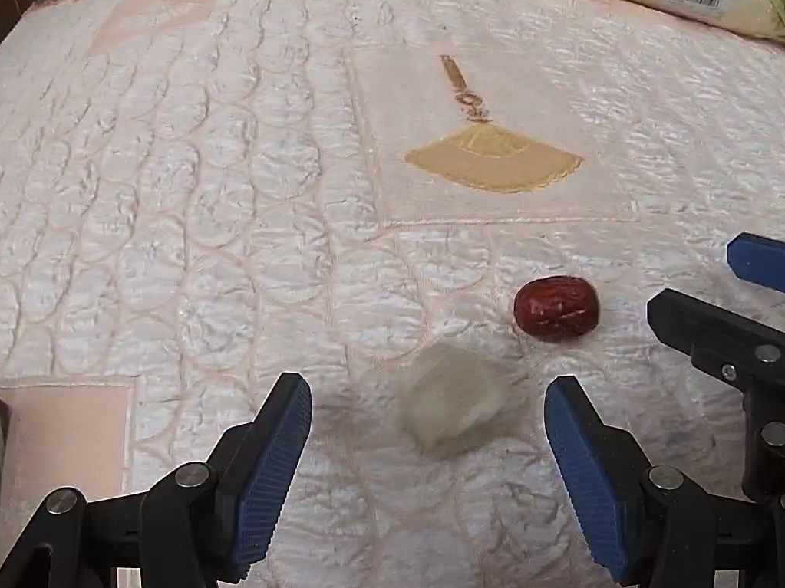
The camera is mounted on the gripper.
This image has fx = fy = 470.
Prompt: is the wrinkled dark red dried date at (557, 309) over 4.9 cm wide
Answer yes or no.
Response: No

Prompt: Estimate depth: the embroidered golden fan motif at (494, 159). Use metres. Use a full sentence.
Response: The z-distance from the camera to the embroidered golden fan motif at (494, 159) is 0.197 m.

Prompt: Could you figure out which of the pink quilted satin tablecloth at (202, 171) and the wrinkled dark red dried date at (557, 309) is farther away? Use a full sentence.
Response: Seen from the camera, of the pink quilted satin tablecloth at (202, 171) and the wrinkled dark red dried date at (557, 309) the further one is the pink quilted satin tablecloth.

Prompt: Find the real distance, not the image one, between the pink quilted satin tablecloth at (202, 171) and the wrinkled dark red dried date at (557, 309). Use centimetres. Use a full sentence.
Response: The segment joining the pink quilted satin tablecloth at (202, 171) and the wrinkled dark red dried date at (557, 309) has a length of 15.4 cm.

